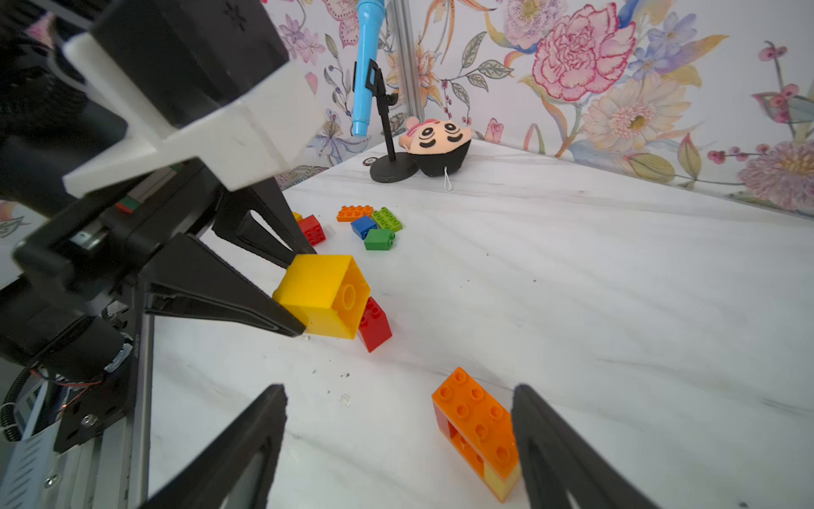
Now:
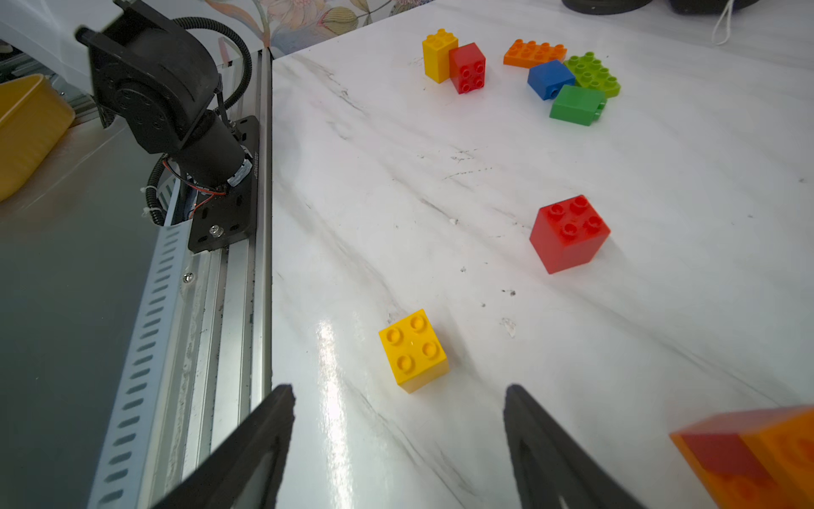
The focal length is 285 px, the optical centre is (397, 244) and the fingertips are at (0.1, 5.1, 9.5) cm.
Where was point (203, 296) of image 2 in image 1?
[69, 494]
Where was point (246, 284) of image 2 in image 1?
[121, 463]
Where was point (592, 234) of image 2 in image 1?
[376, 318]
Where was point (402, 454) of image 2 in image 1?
out of view
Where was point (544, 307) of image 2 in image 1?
[367, 376]
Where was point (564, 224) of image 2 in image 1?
[360, 317]
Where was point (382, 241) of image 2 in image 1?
[253, 372]
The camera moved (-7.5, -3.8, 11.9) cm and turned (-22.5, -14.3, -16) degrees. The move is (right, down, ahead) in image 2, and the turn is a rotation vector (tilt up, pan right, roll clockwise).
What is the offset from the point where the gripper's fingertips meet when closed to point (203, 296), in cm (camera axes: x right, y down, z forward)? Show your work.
In image 1: (69, 494)
Lens distortion: small, but non-square pixels can throw off triangulation
Depth by eye ≈ 26.3 cm
Right of the camera ≈ -18.0 cm
Down from the camera ≈ 4.5 cm
Offset = (right, down, depth) − fingertips = (-18.0, 4.5, 26.3) − (0.1, 5.1, 9.5) = (-18.1, -0.6, 16.8) cm
Between the fingers? no
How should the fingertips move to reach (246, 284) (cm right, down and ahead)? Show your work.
In image 1: (121, 463)
Lens distortion: small, but non-square pixels can throw off triangulation
Depth by eye ≈ 26.2 cm
Right of the camera ≈ -13.9 cm
Down from the camera ≈ 3.5 cm
Offset = (right, down, depth) − fingertips = (-13.9, 3.5, 26.2) − (0.1, 5.1, 9.5) = (-14.0, -1.6, 16.7) cm
Between the fingers? no
